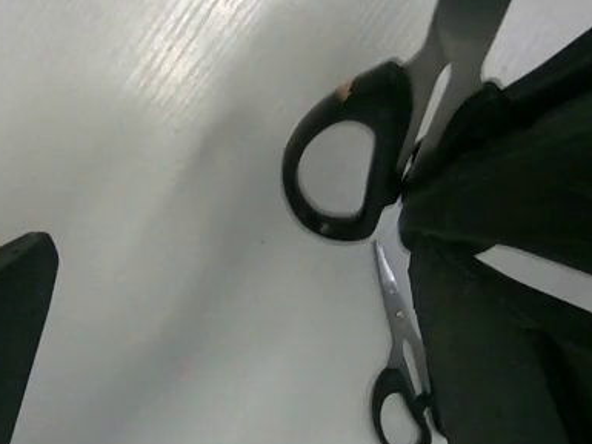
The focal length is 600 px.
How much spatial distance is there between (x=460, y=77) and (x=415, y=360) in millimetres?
218

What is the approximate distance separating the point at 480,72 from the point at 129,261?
0.19 m

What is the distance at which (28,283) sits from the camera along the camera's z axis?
132 millimetres

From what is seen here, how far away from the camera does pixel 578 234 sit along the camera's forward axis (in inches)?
5.57

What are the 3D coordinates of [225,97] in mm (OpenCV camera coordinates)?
(-32, -57, 271)

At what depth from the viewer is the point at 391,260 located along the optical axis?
0.31 metres

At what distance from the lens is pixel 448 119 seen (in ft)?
0.46

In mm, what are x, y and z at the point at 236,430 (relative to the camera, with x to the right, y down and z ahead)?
(-30, 102, 300)

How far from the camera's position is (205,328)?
0.29 meters

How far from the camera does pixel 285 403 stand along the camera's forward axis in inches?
11.99

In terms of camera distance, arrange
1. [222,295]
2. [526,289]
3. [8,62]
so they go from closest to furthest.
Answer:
1. [526,289]
2. [8,62]
3. [222,295]

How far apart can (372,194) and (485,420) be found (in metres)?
0.07

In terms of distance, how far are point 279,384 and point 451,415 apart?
0.608ft

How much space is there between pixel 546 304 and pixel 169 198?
0.20 m

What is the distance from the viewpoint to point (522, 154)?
129 millimetres

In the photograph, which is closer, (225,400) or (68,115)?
(68,115)

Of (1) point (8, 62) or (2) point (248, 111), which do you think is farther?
(2) point (248, 111)

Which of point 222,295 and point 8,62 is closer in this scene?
point 8,62

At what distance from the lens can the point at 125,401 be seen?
281 mm

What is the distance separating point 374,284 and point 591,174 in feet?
0.62

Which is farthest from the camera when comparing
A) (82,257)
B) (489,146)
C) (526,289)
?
(82,257)

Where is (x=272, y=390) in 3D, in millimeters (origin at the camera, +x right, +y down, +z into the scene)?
(-12, 83, 302)

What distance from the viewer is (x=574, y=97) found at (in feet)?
0.44
